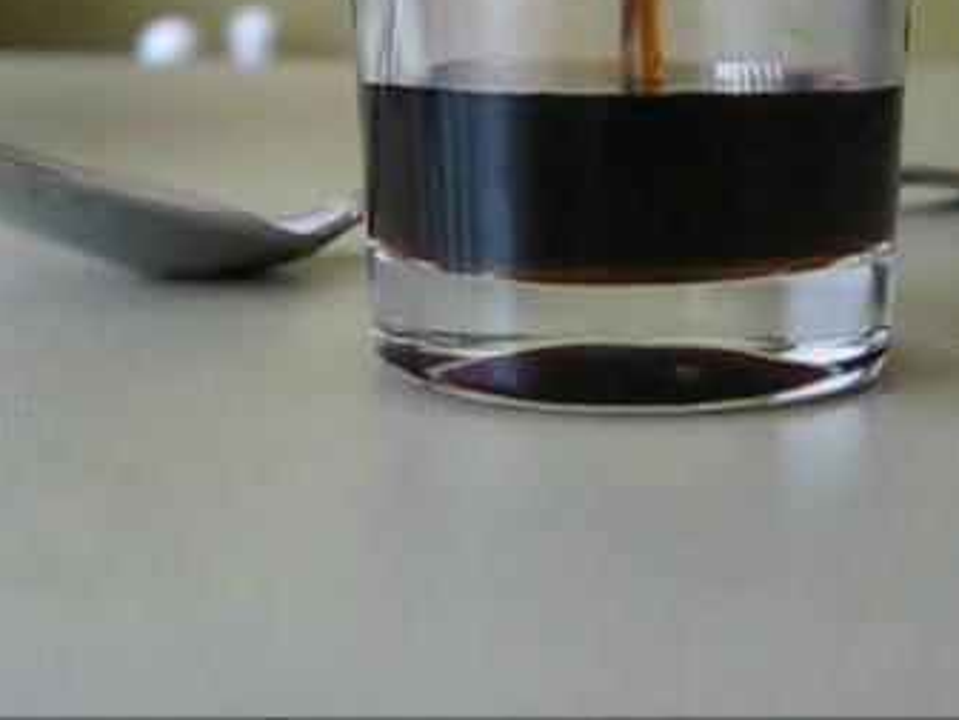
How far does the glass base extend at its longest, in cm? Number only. 4.1
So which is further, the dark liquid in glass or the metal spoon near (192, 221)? metal spoon
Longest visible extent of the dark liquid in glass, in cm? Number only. 4.3
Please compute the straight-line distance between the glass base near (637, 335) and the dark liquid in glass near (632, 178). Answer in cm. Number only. 1.3
